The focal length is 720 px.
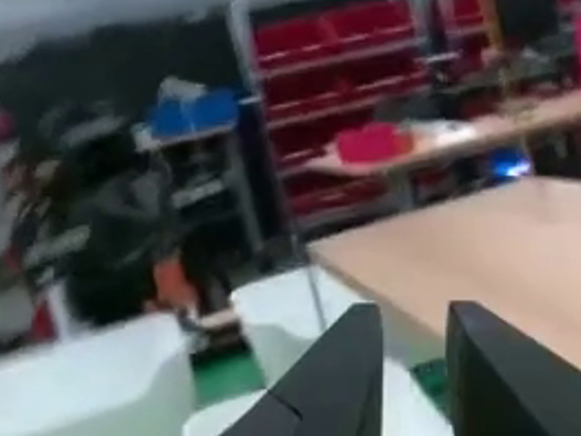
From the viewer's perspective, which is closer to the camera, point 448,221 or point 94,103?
point 448,221

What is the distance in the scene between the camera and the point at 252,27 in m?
4.228

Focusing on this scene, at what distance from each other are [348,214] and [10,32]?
2228 millimetres

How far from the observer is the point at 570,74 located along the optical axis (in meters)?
3.696

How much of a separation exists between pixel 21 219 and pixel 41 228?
0.019 m

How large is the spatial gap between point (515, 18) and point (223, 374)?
3.794 metres

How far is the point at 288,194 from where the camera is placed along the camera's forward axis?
4196 mm

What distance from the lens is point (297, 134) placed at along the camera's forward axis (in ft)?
13.799

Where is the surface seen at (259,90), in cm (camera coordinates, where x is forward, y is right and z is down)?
(419.9, -17.2, -74.9)

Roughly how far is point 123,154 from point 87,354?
0.181 metres

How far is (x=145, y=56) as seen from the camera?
4.254 m

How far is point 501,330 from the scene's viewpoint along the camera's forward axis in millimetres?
92

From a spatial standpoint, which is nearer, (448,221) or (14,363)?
(448,221)

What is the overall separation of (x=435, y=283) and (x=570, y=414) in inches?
11.67

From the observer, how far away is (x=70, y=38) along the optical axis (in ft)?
13.968

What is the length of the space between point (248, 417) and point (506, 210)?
428 mm

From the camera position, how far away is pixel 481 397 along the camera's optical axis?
3.32 inches

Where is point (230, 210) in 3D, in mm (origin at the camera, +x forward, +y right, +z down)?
(4114, -331, -46)

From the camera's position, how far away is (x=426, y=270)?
1.267 feet

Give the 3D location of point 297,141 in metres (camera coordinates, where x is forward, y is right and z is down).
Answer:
(4.205, 0.049, -0.451)
